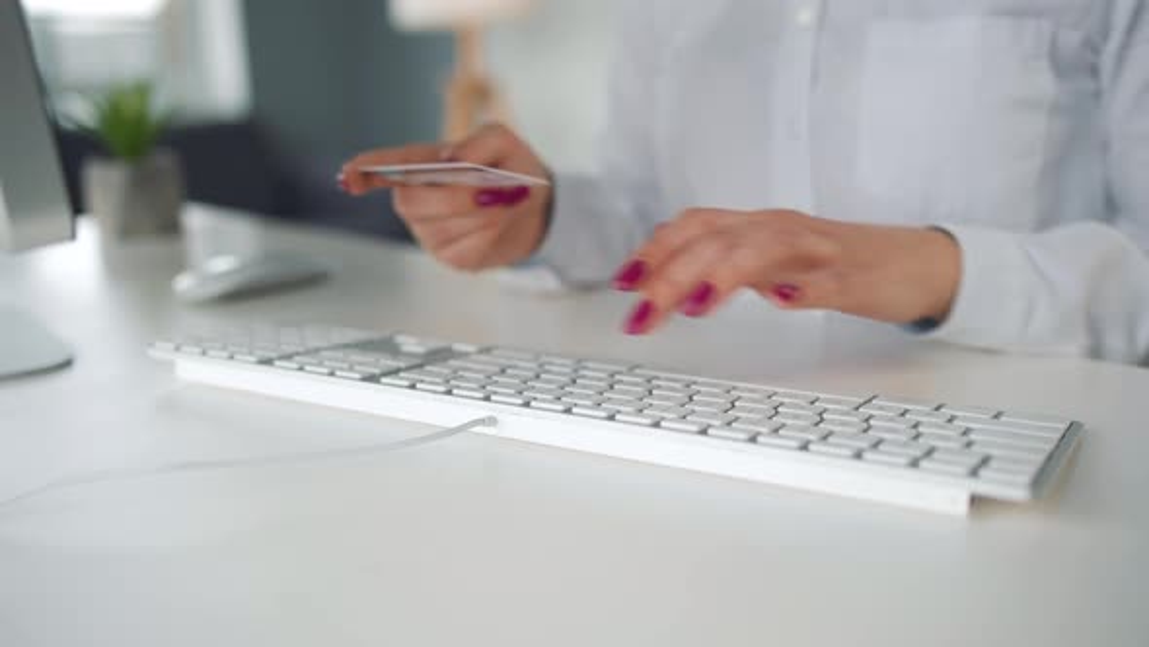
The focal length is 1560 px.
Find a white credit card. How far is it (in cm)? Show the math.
Location: (452, 174)
Endpoints: (361, 170), (548, 182)
Apparent size = √((548 - 361)² + (182 - 170)²) = 187 px
Actual size ≈ 9.1 cm
Depth = focal length · actual size / apparent size = 1560 · 9.1 / 187 = 75.9 cm
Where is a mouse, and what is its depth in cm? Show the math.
Location: (246, 275)
Endpoints: (172, 285), (324, 266)
Apparent size = √((324 - 172)² + (285 - 266)²) = 153 px
Actual size ≈ 8.9 cm
Depth = focal length · actual size / apparent size = 1560 · 8.9 / 153 = 90.7 cm
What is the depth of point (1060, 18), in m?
0.812
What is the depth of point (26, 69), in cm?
79.0
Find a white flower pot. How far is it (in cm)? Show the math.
Location: (135, 195)
Endpoints: (84, 195), (182, 193)
Apparent size = √((182 - 84)² + (195 - 193)²) = 98 px
Actual size ≈ 7.3 cm
Depth = focal length · actual size / apparent size = 1560 · 7.3 / 98 = 116.2 cm
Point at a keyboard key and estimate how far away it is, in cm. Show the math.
Location: (1009, 425)
Endpoints: (955, 419), (1062, 431)
Apparent size = √((1062 - 955)² + (431 - 419)²) = 108 px
Actual size ≈ 4.1 cm
Depth = focal length · actual size / apparent size = 1560 · 4.1 / 108 = 59.2 cm
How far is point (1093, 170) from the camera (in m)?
0.843
